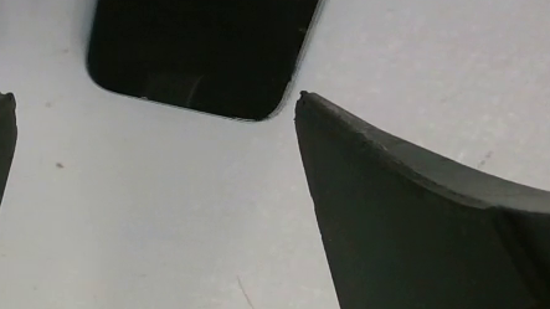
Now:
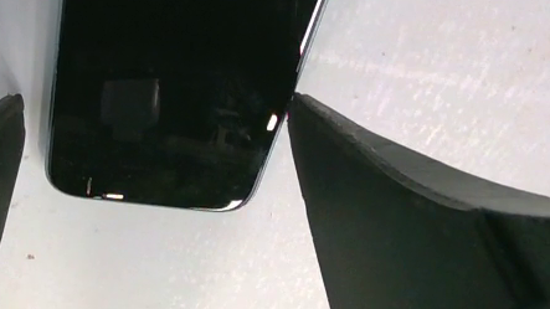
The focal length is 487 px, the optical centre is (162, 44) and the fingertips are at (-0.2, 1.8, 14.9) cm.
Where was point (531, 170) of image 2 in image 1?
out of view
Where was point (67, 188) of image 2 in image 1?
[103, 81]
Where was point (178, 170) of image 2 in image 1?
[209, 77]
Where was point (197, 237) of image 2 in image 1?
[224, 159]
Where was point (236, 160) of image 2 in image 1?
[267, 66]
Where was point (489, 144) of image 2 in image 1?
[529, 77]
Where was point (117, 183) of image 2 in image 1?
[151, 80]
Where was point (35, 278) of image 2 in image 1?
[62, 189]
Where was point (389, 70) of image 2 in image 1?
out of view
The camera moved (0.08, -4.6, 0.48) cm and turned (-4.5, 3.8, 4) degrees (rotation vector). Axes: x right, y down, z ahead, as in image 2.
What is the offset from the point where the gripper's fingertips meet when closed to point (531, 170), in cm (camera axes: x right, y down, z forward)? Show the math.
In image 1: out of view, so can't triangulate
Estimated depth ≈ 17.8 cm
Right of the camera ≈ 13.7 cm
Down from the camera ≈ 4.7 cm
Offset = (right, down, depth) − fingertips = (13.7, 4.7, 17.8) − (-0.2, 1.8, 14.9) = (13.9, 2.9, 2.9) cm
Is that point where the fingertips would close? no
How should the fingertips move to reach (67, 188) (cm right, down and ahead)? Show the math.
In image 1: (103, 81)
Lens distortion: small
Without the rotation = (103, 81) rotated by (4.5, -3.8, -4) degrees = (72, 48)
Shift in y = 48 − 188 = -140 px
Pixels from centre = 48 − 44 = 4 px
Depth = (focal length × move down − pixels from centre × move ahead) / shift = (487 × (-4.6) − 4 × 0.48) / (-140) = (-2240.2 − 1.92) / (-140) = -2242.12 / (-140) = 16.0 cm
Right of the camera = (x − centre x) × depth / focal length = (67 − 162) × 16.0 / 487 = -3.1 cm
Down from the camera = (y − centre y) × depth / focal length = (188 − 44) × 16.0 / 487 = 4.7 cm
Offset = (right, down, depth) − fingertips = (-3.1, 4.7, 16.0) − (-0.2, 1.8, 14.9) = (-2.9, 2.9, 1.1) cm
Is that point where the fingertips would close? no
